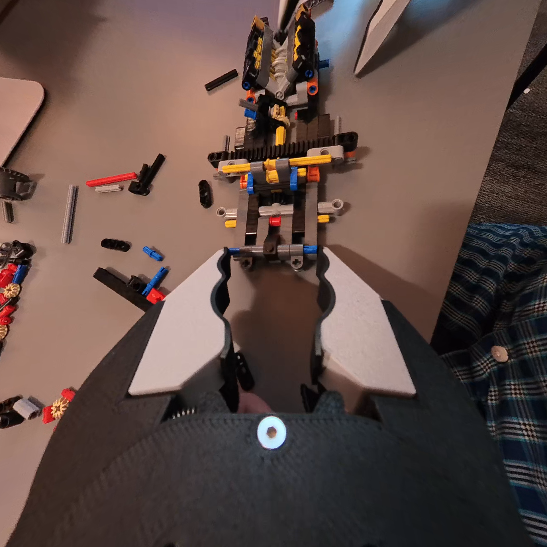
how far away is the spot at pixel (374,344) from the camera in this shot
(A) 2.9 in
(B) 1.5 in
(A) 2.9 in

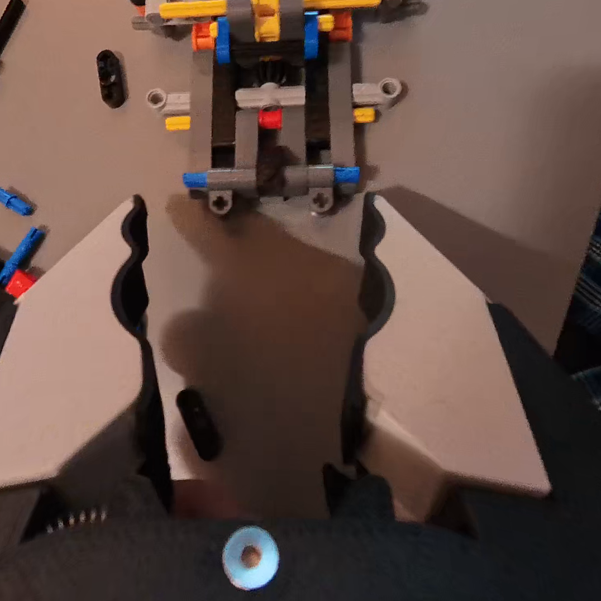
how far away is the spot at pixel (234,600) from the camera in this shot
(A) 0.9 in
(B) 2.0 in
(B) 2.0 in

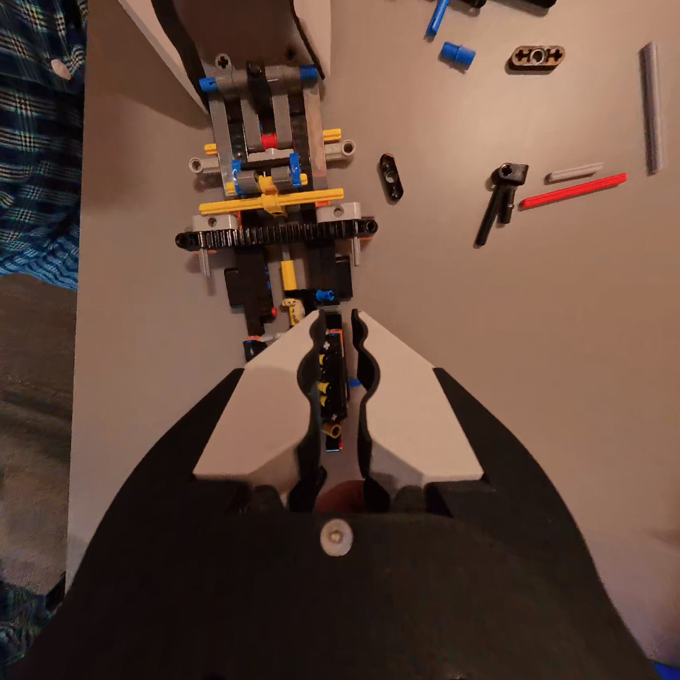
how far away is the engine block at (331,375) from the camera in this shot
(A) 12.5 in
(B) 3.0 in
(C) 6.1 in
(C) 6.1 in

